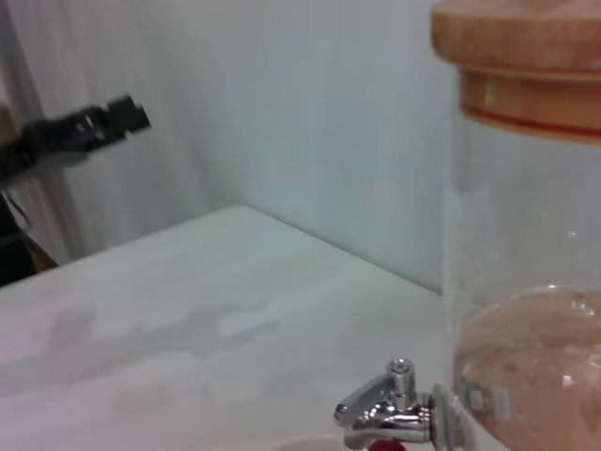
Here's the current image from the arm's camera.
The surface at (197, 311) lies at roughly 63 cm from the camera.
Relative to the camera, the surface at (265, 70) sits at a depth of 70 cm.
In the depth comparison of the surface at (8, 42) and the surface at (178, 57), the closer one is the surface at (178, 57).
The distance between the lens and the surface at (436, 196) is 55 cm.
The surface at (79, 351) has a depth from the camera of 60 cm.
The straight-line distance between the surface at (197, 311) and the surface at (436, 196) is 28 cm.
